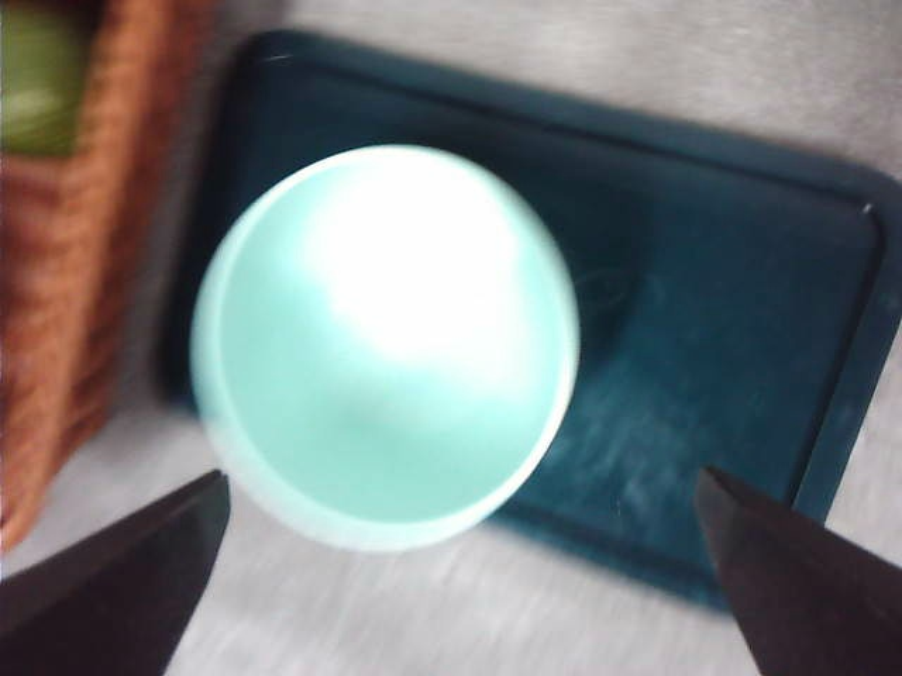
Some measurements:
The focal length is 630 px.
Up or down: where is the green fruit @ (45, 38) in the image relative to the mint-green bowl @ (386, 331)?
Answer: up
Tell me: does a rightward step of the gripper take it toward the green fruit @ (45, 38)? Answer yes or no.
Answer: No.
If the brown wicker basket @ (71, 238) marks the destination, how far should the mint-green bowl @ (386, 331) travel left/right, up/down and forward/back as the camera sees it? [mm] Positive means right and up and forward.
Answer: [-102, 31, -32]
